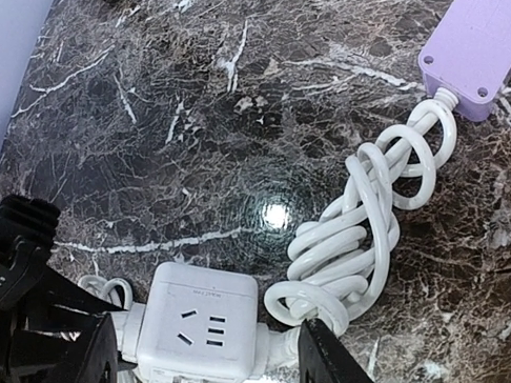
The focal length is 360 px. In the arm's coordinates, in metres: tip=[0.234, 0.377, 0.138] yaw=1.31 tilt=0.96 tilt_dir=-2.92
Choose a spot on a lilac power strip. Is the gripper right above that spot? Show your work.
Lilac power strip: at (497, 6)
Where the gripper would land: (311, 315)
Gap right in the image ≈ 0.130 m
Gap up in the image ≈ 0.150 m
Image right, in the arm's axes = (cos(yaw), sin(yaw)) = (cos(1.31), sin(1.31)) = (0.258, 0.966)
Image up, in the arm's axes = (-sin(yaw), cos(yaw)) = (-0.966, 0.258)
Move = gap right · image right + gap up · image up = 0.130 · (0.258, 0.966) + 0.150 · (-0.966, 0.258) = (-0.111, 0.164) m
Goal = tip + move = (0.234, 0.377) + (-0.111, 0.164) = (0.123, 0.541) m
Distance to move = √((-0.111)² + 0.164²) = 0.198 m
Lined up (within 0.02 m)? 0.198 ≥ 0.02, so no
